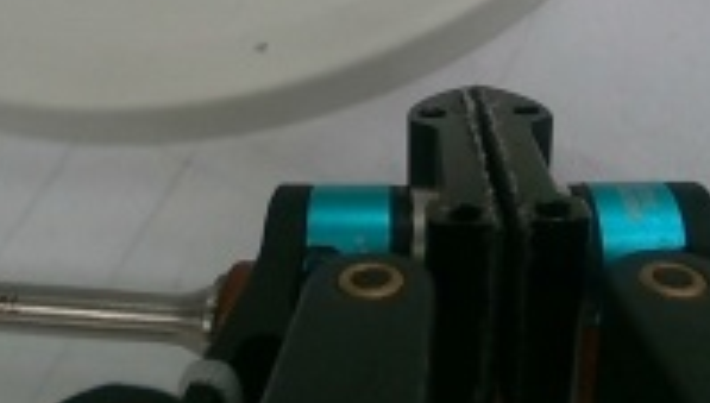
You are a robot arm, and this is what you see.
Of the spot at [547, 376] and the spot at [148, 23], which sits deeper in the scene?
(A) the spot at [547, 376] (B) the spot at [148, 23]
B
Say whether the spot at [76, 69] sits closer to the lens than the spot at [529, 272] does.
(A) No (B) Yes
A
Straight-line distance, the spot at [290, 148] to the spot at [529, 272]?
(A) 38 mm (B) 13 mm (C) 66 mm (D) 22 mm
C
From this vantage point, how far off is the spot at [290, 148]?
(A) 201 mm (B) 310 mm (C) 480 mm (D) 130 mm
D
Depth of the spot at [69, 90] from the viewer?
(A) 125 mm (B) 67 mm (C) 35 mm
A
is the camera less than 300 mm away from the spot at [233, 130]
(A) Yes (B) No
A
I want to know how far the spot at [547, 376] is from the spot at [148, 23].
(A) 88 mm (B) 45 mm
A
